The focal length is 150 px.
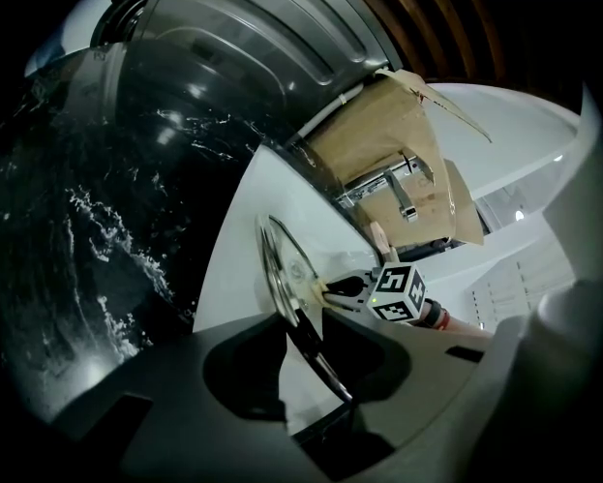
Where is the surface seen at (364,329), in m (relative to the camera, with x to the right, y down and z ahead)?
(0.031, 0.043, 0.062)

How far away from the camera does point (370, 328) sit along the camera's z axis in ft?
0.202

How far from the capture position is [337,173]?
1.110 ft

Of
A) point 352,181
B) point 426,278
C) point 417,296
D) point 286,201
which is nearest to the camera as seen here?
point 417,296

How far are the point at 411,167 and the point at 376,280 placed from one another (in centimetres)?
23.1

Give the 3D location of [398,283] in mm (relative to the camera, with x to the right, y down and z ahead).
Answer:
(146, 63, 193)

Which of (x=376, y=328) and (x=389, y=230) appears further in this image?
(x=389, y=230)

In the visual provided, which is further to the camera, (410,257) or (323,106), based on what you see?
(410,257)

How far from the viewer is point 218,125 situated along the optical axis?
103 mm

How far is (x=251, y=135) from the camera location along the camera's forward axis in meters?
0.135

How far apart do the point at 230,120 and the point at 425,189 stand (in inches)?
17.22

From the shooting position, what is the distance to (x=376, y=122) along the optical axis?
0.236 m

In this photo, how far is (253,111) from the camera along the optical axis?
0.516 ft

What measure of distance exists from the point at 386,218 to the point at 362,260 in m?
0.165

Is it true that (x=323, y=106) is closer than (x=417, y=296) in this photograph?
No

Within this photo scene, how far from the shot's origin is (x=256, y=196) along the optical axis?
24.3cm

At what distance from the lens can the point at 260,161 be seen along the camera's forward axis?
201 mm

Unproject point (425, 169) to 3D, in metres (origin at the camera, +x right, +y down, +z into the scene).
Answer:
(0.225, -0.130, 0.202)

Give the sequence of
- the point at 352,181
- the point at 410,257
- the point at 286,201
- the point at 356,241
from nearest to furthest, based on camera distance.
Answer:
the point at 286,201 → the point at 352,181 → the point at 356,241 → the point at 410,257

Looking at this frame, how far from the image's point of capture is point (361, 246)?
1.291ft

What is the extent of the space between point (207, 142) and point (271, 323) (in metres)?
0.138

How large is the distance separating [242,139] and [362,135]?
274 mm

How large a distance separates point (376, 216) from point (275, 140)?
0.388m
